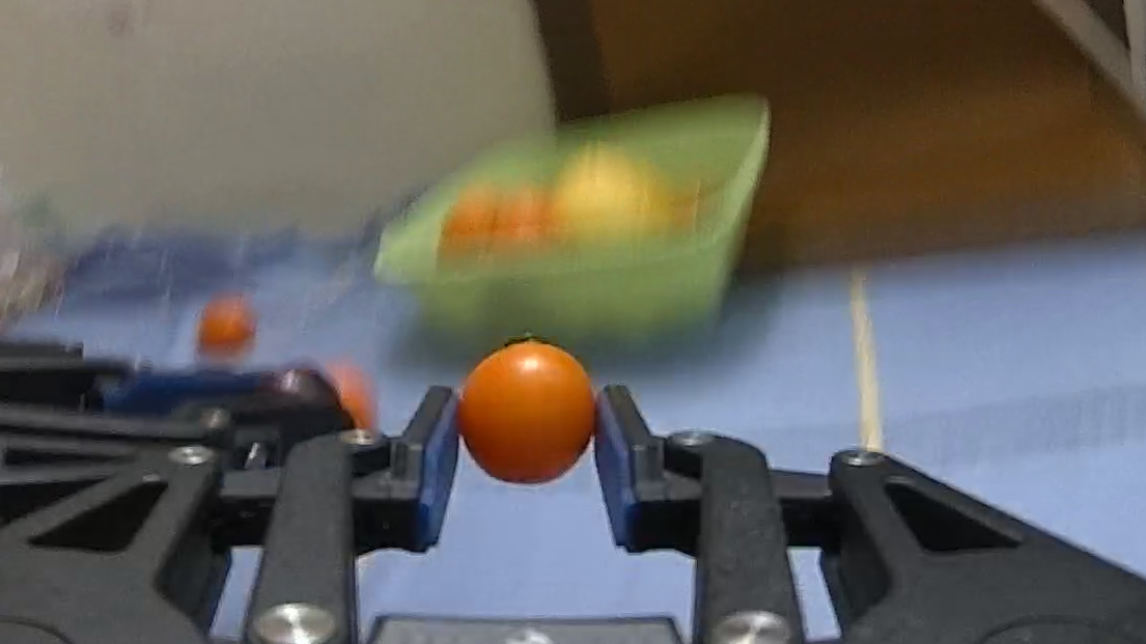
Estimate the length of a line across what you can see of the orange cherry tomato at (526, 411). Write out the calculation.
True size ≈ 2.8 cm
Endpoints: (526, 339), (526, 484)
Size in pixels = 484 - 339 = 145 px
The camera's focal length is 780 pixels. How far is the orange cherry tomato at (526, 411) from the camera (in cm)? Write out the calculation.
Distance from the camera = focal length * true size / size in pixels = 780 * 2.8 / 145 = 15.1 cm
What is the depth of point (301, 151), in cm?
56.5
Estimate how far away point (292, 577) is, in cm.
6.5
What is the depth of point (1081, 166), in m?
0.339
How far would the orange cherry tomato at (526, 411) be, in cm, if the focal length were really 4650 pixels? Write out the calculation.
Distance from the camera = focal length * true size / size in pixels = 4650 * 2.8 / 145 = 89.8 cm
